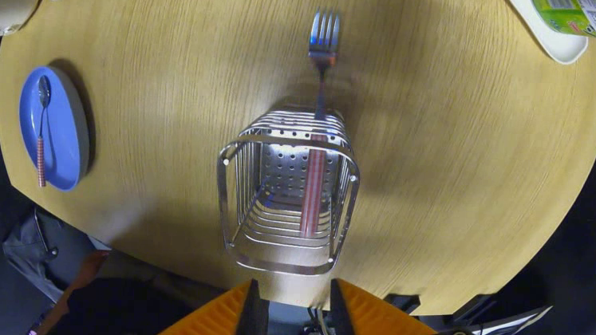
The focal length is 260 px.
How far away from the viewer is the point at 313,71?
0.658 ft

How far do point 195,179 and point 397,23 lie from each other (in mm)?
263

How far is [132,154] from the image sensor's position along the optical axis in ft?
0.878

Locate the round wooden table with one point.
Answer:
[455, 143]

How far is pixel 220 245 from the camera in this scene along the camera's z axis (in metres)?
0.310

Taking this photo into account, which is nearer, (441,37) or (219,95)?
(441,37)

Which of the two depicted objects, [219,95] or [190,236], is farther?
[190,236]

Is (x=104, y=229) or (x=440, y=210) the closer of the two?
(x=440, y=210)

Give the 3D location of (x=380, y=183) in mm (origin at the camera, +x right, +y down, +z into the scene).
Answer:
(77, 17, 236)

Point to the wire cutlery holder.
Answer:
(256, 145)

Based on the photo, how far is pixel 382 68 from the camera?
190 millimetres

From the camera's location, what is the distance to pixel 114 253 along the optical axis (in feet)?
1.258

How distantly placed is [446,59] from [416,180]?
0.130 m

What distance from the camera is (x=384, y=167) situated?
228mm

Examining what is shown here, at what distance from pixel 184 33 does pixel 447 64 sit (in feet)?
0.768

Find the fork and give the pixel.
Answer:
(325, 37)

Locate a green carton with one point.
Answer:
[582,13]

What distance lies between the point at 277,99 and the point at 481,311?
0.487m

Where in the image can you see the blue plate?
(65,143)

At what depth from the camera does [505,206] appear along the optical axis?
22.4 centimetres

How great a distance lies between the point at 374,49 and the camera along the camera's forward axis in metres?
0.184

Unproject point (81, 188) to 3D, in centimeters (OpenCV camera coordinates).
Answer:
(-35.5, 3.6, 32.0)
